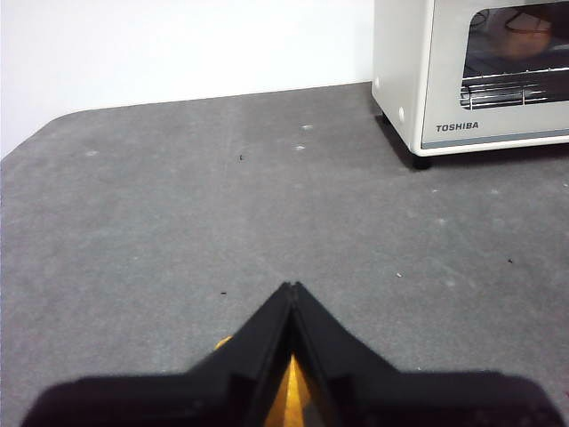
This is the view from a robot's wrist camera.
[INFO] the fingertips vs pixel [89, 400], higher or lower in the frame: higher
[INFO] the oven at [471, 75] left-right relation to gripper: right
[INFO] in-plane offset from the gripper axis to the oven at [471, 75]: right: 16 centimeters; up: 6 centimeters
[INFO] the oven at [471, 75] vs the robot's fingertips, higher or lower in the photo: higher
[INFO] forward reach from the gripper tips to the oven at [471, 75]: 29 centimeters
